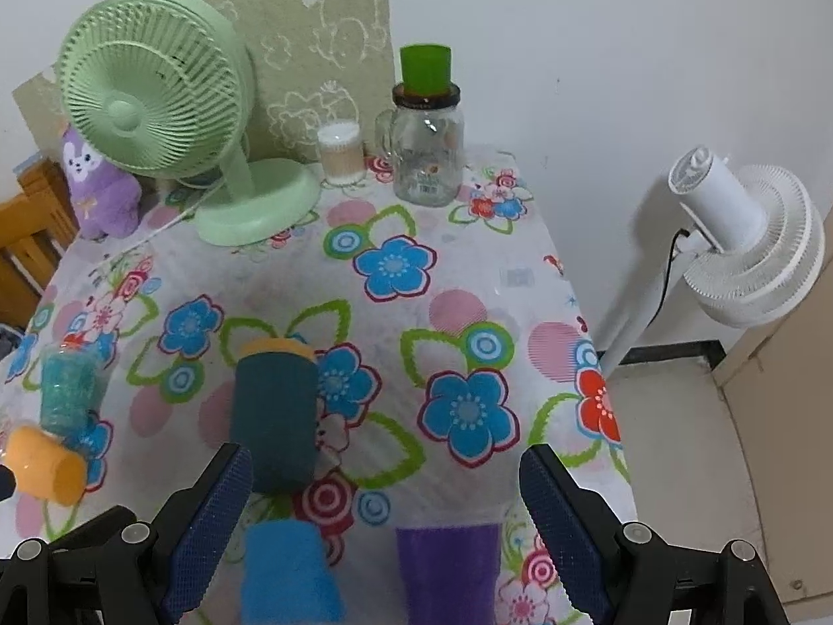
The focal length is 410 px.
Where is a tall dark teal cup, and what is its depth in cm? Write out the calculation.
Position in the image: (274, 418)
Edge pixels: (272, 495), (275, 348)
Apparent size = √((275 − 272)² + (495 − 348)²) = 147 px
Real size ≈ 10.9 cm
Distance = focal length × real size / apparent size = 410 × 10.9 / 147 = 30.4 cm
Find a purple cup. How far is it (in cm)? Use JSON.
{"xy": [448, 577], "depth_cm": 20.0}
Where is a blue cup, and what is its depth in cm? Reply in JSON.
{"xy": [289, 584], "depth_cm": 20.1}
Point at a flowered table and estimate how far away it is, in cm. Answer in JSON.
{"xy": [494, 286], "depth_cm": 39.0}
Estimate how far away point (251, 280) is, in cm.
42.3
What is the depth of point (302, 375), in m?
0.299
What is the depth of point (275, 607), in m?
0.188
